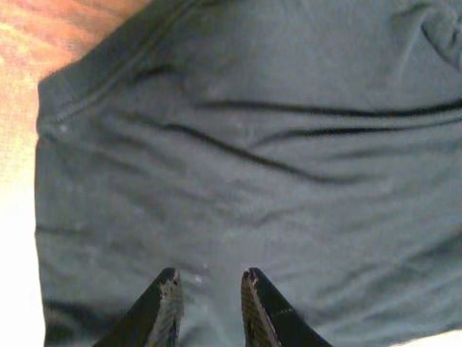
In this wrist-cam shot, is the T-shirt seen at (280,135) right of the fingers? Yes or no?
yes
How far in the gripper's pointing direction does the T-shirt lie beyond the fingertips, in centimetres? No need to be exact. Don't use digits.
fourteen centimetres
